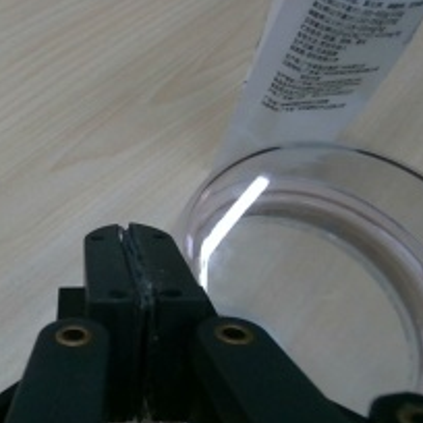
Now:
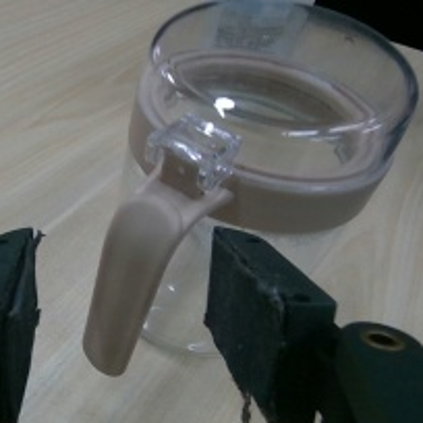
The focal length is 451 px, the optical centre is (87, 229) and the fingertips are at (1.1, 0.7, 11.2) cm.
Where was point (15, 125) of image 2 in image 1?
[35, 168]
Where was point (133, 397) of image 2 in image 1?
out of view
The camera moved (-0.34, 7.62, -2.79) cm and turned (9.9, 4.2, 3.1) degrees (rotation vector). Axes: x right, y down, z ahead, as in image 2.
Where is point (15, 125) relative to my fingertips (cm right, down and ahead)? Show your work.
Same point in image 1: (35, 168)
Lens distortion: small
Corrected for the turn = (35, 168) rotated by (-9.9, -4.2, -3.1) degrees = (0, 250)
Parallax in y = 250 - 125 = 125 px
Pixels from centre = 250 - 229 = 21 px
Depth = (focal length * move down - pixels from centre * move ahead) / parallax = (451 * 7.62 - 21 * (-2.79)) / 125 = (3436.62 - (-58.59)) / 125 = 3495.21 / 125 = 28.0 cm
Right of the camera = (x - centre x) * depth / focal length = (15 - 87) * 28.0 / 451 = -4.5 cm
Down from the camera = (y - centre y) * depth / focal length = (125 - 229) * 28.0 / 451 = -6.5 cm
From the fingertips = (right, down, depth) - fingertips = (-4.5, -6.5, 28.0) - (1.1, 0.7, 11.2) = (-5.6, -7.2, 16.8) cm
Between the fingers? no
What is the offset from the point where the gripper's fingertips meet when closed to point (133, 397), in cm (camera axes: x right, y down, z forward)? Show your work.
Same point in image 1: out of view, so can't triangulate
Depth ≈ 16.5 cm
Right of the camera = (x - centre x) * depth / focal length = (133 - 87) * 16.5 / 451 = 1.7 cm
Down from the camera = (y - centre y) * depth / focal length = (397 - 229) * 16.5 / 451 = 6.1 cm
From the fingertips = (right, down, depth) - fingertips = (1.7, 6.1, 16.5) - (1.1, 0.7, 11.2) = (0.6, 5.4, 5.3) cm
Between the fingers? no
